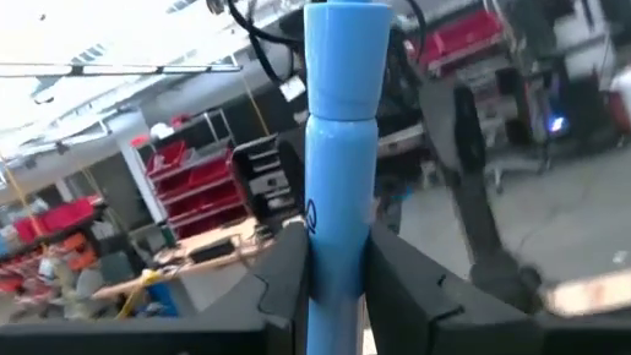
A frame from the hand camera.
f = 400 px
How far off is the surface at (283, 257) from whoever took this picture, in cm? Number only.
8.1
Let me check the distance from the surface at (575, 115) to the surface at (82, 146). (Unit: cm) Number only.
516.7
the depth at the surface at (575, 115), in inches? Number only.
137.0
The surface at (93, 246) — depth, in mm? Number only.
2576
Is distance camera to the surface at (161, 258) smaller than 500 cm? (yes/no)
yes
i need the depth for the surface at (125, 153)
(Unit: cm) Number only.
471.2
